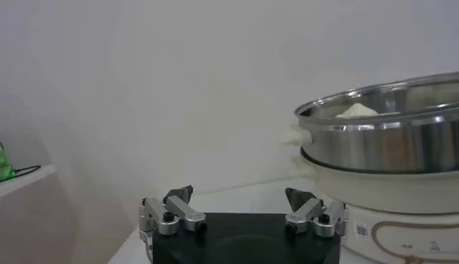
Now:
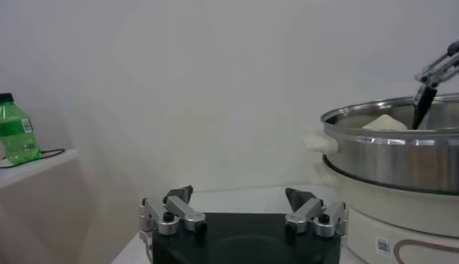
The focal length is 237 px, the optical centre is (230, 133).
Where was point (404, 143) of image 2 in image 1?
[373, 127]
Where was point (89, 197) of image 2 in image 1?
[71, 212]
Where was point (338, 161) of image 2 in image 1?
[314, 152]
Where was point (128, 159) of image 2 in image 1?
[109, 169]
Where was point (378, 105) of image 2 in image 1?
[349, 94]
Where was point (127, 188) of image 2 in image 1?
[110, 199]
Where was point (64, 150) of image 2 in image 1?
[39, 166]
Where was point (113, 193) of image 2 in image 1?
[97, 205]
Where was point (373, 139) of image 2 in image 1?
[344, 127]
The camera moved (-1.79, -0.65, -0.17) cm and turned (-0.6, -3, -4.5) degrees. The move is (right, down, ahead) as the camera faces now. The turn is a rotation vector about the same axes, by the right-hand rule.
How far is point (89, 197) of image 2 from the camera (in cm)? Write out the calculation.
Same point in image 1: (71, 212)
Lens distortion: small
Corrected for the turn = (71, 212) rotated by (0.6, 3, 4.5) degrees = (84, 195)
Parallax in x = 84 - 89 = -5 px, too small to triangulate
Depth by eye ≈ 82.6 cm
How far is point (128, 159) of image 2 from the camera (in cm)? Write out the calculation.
Same point in image 1: (109, 169)
Lens distortion: small
Corrected for the turn = (109, 169) rotated by (0.6, 3, 4.5) degrees = (122, 157)
Parallax in x = 122 - 128 = -6 px, too small to triangulate
Depth by eye ≈ 75.8 cm
